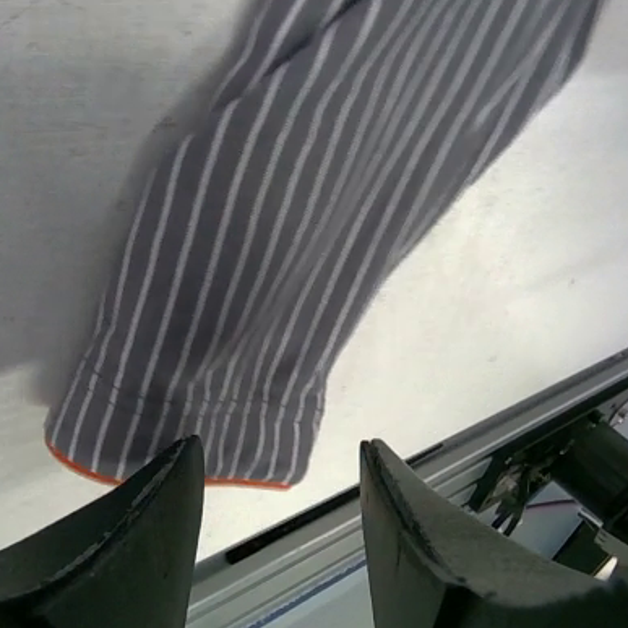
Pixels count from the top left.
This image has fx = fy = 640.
The striped cloth at pixel (370, 93) — how far ahead of the fingertips along the approach axis? I need it in centimetres. Answer in JSON. -> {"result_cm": 6.6}
The gripper needs to line up with the striped cloth at pixel (370, 93); what side-to-side move does that take? I need it in centimetres. Answer in JSON. Count right as positive. -> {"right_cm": 2.0}
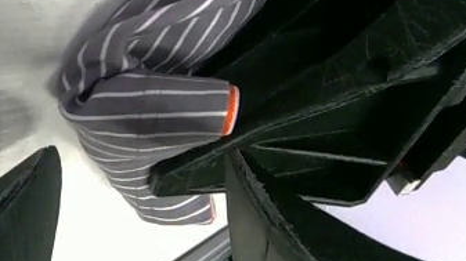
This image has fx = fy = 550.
The striped cloth at pixel (136, 107) — how far ahead of the fingertips along the approach axis? I need it in centimetres. Answer in JSON. -> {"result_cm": 1.3}
The gripper needs to line up with the striped cloth at pixel (136, 107); what side-to-side move does that take? I need it in centimetres. Answer in JSON. Count right as positive. -> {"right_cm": -0.3}
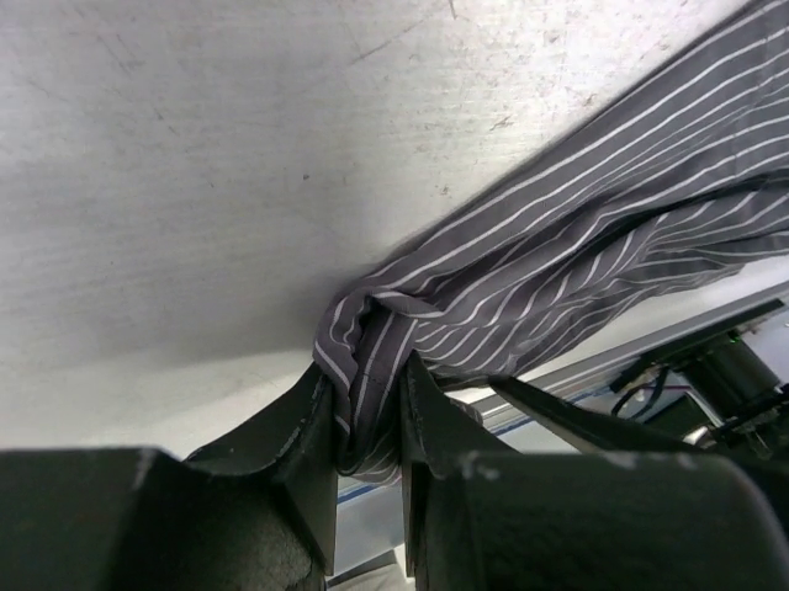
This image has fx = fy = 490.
The striped cloth at pixel (658, 197) — how far ahead of the fingertips along the approach axis? I need it in centimetres. Answer in JSON. -> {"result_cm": 3.7}
The gripper needs to line up with the striped cloth at pixel (658, 197); what side-to-side move does that take? I need it in centimetres. Answer in JSON. Count right as positive. -> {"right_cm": 8.6}
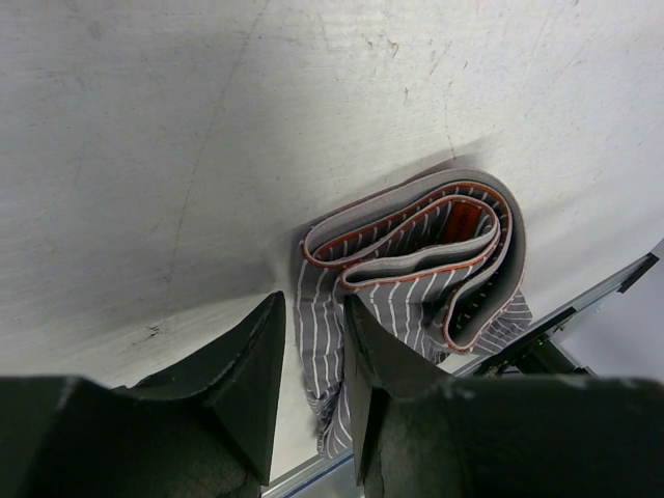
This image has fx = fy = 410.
The orange tag at pixel (464, 215) — how far ahead of the fingertips along the approach axis? I need it in centimetres. Answer in JSON. -> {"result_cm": 2.9}
The gripper needs to line up with the striped cloth at pixel (430, 251); what side-to-side move does that take? I need it in centimetres. Answer in JSON. Use signs: + is right. -> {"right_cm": 4.0}
